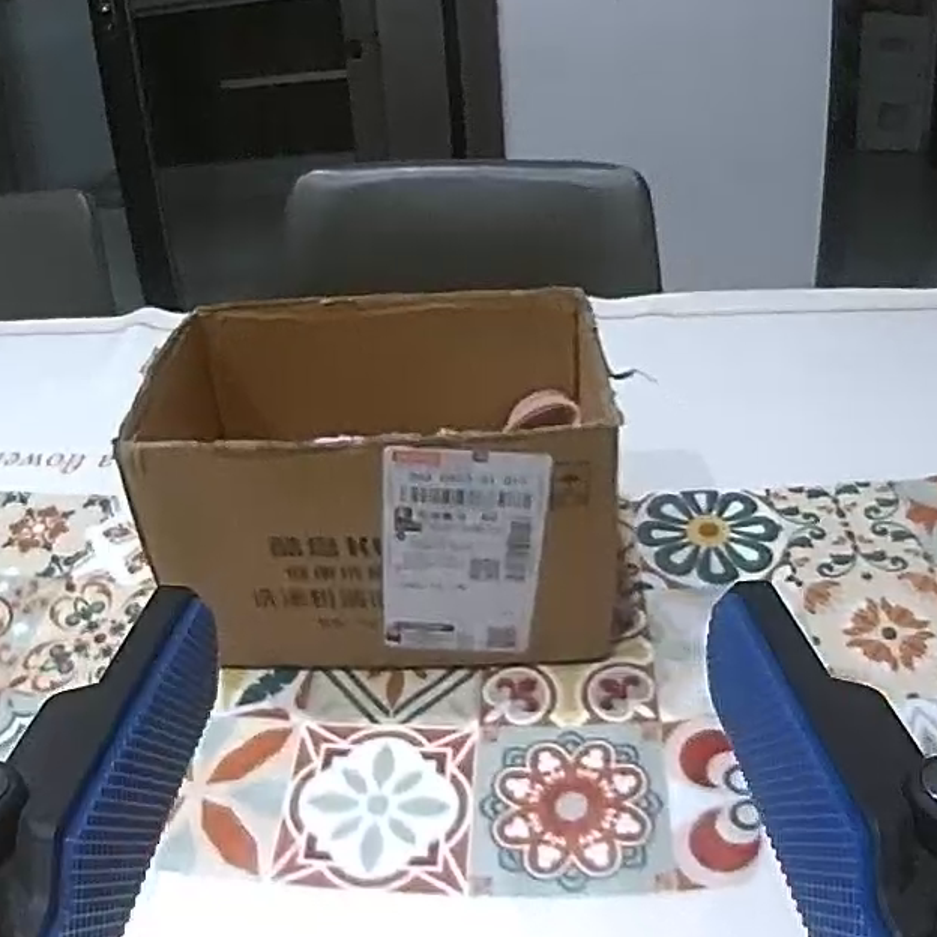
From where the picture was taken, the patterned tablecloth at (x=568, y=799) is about 39 cm away.
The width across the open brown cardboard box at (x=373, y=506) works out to 23 cm.
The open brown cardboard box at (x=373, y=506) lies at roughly 41 cm from the camera.
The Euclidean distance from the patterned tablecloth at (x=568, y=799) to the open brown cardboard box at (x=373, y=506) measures 16 cm.
